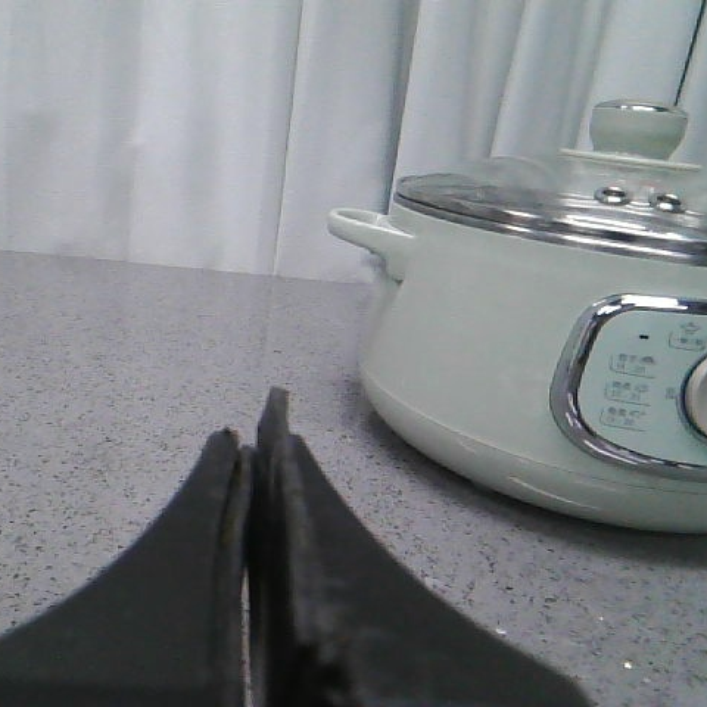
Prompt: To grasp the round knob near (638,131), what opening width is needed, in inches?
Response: 1.0 inches, roughly.

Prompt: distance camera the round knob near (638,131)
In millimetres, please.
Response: It's roughly 369 millimetres from the lens.

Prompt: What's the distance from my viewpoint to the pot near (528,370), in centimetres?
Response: Looks like 31.3 centimetres.

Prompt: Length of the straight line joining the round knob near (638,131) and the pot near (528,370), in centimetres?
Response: Around 15.0 centimetres, point to point.

